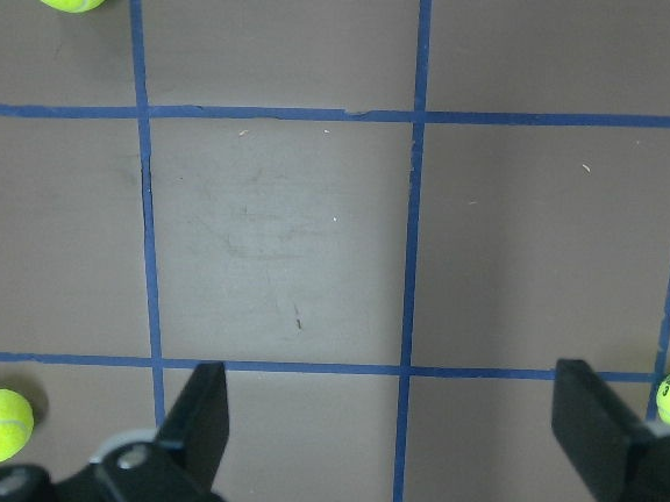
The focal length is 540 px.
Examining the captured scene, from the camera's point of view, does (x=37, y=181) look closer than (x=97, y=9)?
No

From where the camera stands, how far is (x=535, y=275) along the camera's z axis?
492mm

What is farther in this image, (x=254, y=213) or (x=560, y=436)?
(x=254, y=213)

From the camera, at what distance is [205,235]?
19.68 inches

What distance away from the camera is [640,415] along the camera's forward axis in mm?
521

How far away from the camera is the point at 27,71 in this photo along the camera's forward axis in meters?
0.471

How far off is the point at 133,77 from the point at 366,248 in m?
0.251

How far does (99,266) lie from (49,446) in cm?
20.5

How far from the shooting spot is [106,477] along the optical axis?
9.6 cm

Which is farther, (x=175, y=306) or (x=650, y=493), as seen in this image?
(x=175, y=306)

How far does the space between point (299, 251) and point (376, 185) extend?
93 millimetres

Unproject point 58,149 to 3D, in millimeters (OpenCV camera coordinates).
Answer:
(-245, -90, 487)

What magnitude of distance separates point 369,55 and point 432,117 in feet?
0.245

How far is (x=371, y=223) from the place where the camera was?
1.603 ft

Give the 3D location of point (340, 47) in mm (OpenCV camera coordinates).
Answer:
(4, -171, 452)

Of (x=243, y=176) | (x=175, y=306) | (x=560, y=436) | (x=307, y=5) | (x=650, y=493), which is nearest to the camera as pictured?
(x=650, y=493)

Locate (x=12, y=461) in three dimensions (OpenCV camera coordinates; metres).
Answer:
(-0.333, 0.218, 0.573)

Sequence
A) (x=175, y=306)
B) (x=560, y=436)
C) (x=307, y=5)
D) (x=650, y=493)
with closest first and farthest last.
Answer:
1. (x=650, y=493)
2. (x=560, y=436)
3. (x=307, y=5)
4. (x=175, y=306)

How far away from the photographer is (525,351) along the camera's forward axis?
1.677ft

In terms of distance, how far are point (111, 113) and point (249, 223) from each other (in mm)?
152

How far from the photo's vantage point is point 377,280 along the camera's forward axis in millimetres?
502

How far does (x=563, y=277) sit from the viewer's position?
1.611 feet

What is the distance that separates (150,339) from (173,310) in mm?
39
